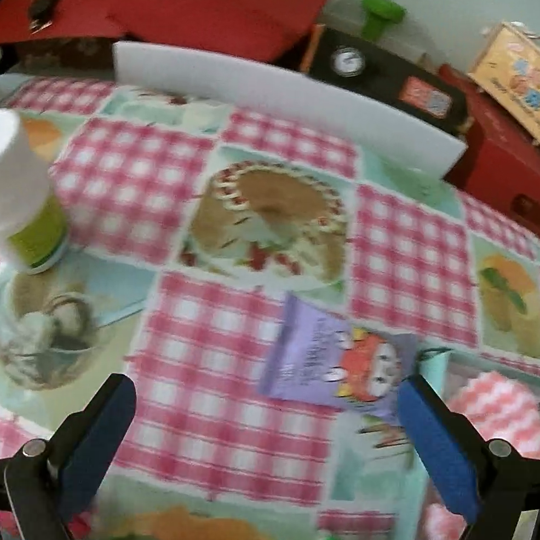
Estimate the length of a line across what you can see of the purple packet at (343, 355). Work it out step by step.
Physical size ≈ 4.8 cm
Opposite edges: (328, 405), (353, 325)
Apparent size = √((353 - 328)² + (405 - 325)²) = 84 px
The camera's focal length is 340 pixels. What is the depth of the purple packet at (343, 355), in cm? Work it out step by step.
Depth = focal length · physical size / apparent size = 340 · 4.8 / 84 = 19.4 cm
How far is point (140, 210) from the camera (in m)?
0.222
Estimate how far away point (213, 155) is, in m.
0.253
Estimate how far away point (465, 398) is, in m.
0.194
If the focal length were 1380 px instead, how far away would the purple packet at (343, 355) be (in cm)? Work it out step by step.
Depth = focal length · physical size / apparent size = 1380 · 4.8 / 84 = 78.9 cm
